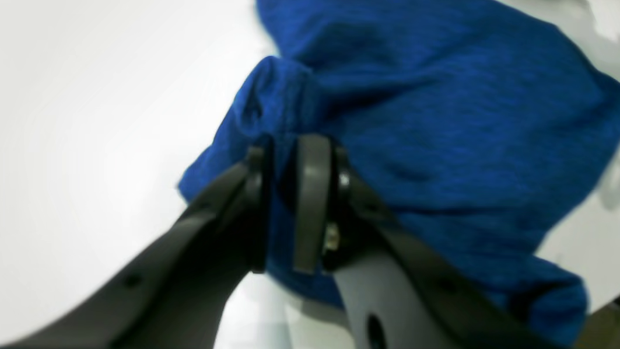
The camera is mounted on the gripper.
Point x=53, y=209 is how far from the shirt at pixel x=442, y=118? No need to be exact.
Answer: About 224 millimeters.
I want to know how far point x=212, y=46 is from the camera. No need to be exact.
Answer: About 185 millimeters.
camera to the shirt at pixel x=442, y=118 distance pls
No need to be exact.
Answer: About 183 millimeters.
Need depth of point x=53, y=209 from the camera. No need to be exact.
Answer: About 169 millimeters.
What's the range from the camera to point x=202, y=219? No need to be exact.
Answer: About 77 millimeters.
